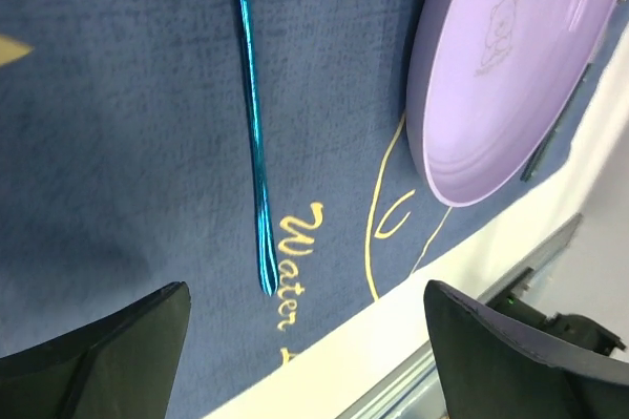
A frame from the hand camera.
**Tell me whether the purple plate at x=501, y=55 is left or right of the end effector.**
right

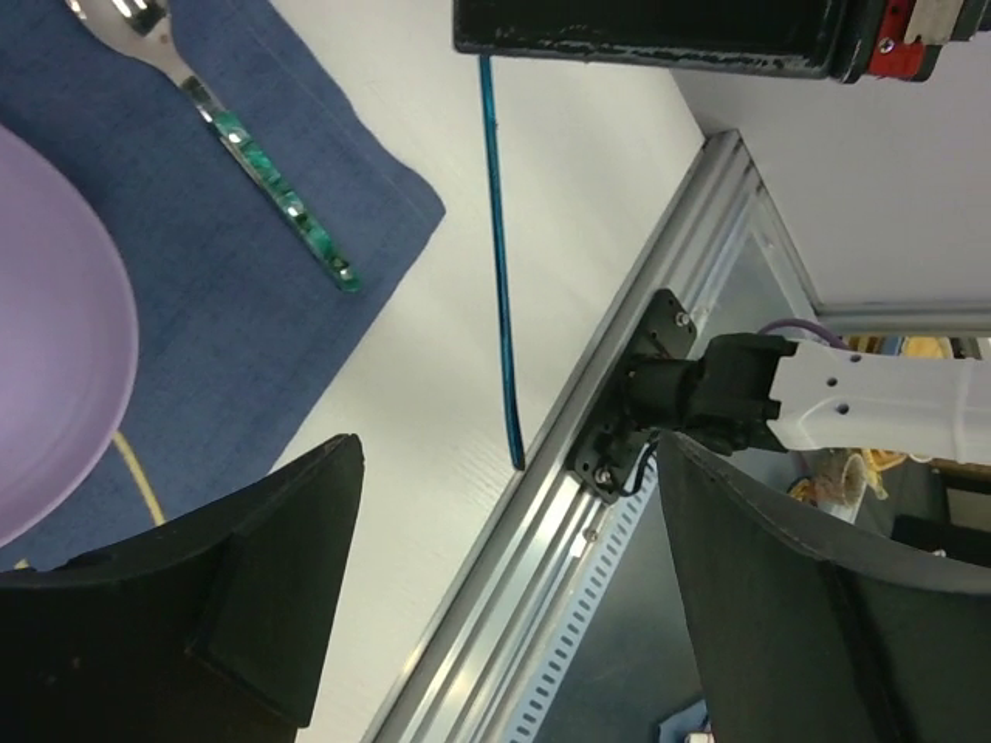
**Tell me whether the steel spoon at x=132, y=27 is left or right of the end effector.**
left

